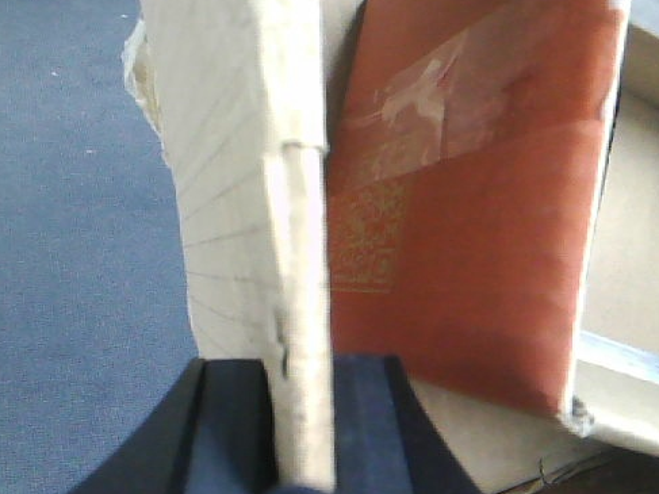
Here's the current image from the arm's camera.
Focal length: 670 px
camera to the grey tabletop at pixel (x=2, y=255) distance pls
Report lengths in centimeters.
53.6 cm

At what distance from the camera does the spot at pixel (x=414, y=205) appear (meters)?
0.167 m

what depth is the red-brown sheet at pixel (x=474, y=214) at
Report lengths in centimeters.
14.4 cm

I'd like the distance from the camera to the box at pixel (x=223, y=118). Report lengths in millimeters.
105 mm

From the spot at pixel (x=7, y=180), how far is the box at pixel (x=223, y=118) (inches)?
21.5 in

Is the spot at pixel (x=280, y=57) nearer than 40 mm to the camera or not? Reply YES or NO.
NO

